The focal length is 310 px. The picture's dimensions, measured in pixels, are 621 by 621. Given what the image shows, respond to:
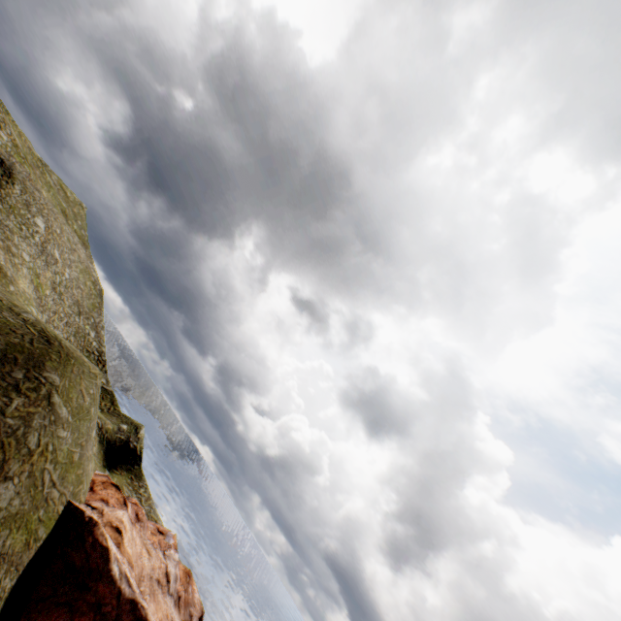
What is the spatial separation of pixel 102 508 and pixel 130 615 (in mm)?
7097

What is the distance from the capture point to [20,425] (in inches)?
713

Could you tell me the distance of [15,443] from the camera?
1759 centimetres

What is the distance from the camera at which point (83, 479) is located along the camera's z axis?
909 inches

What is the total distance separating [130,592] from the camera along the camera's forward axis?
20.1m

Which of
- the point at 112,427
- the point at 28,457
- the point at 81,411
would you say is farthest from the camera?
the point at 112,427

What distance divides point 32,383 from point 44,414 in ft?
7.04

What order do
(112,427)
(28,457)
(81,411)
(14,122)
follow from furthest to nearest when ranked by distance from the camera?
(14,122) → (112,427) → (81,411) → (28,457)

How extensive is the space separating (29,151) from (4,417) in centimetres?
5571

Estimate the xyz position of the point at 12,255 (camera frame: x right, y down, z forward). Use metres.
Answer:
(-31.47, -5.78, 32.75)

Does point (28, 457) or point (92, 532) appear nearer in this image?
point (28, 457)

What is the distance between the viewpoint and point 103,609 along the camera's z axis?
62.1ft

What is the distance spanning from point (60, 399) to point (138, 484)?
22818mm

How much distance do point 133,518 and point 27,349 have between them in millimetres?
17024

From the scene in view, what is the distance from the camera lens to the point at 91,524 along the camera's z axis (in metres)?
20.9

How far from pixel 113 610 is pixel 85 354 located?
121 ft

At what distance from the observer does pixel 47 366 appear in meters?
21.2

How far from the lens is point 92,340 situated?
49.2 metres

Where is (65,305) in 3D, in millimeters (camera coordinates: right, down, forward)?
(-34867, -759, 44188)

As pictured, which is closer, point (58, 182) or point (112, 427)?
point (112, 427)

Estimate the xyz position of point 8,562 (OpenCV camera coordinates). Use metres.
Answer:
(-16.12, 13.43, 16.56)

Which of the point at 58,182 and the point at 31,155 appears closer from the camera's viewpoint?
the point at 31,155

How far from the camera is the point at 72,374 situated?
2325 cm
